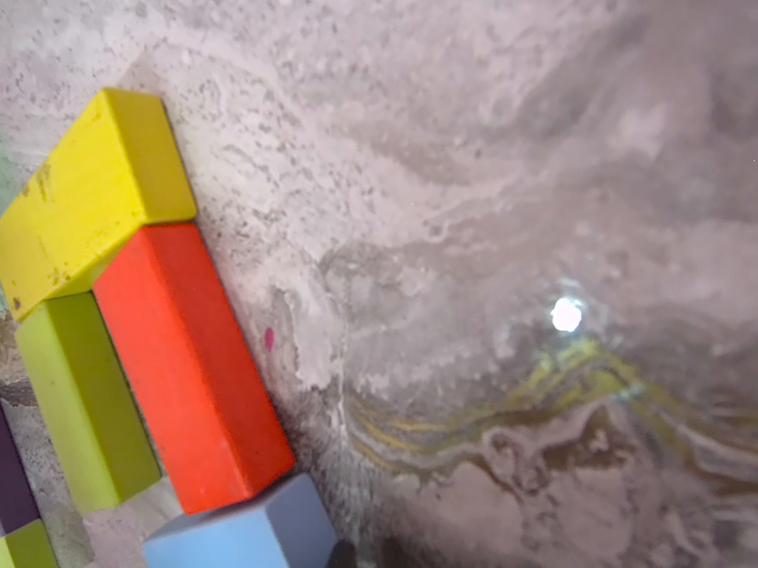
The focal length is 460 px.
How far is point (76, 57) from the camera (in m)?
0.126
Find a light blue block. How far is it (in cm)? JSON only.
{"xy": [236, 562], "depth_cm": 10.3}
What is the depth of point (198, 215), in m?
0.110
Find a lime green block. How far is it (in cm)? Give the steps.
Position in the image: (65, 346)
Opposite edges: (49, 300), (122, 501)
Apparent size = √((122 − 49)² + (501 − 300)²) = 214 px
True size ≈ 5.9 cm
Distance = focal length × true size ÷ apparent size = 460 × 5.9 ÷ 214 = 12.7 cm
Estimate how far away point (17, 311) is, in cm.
14.7
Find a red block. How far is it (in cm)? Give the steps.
Position in the image: (160, 295)
Opposite edges: (133, 235), (244, 499)
Apparent size = √((244 − 133)² + (499 − 235)²) = 286 px
True size ≈ 5.9 cm
Distance = focal length × true size ÷ apparent size = 460 × 5.9 ÷ 286 = 9.5 cm
